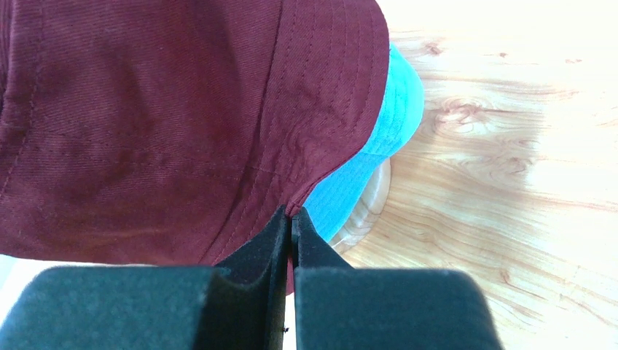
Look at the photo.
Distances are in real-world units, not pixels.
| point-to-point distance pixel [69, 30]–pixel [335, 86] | 9.9 cm |
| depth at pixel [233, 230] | 15.6 cm |
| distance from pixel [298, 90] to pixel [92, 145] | 8.5 cm |
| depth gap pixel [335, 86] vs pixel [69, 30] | 5.3 cm |
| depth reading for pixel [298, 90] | 14.5 cm |
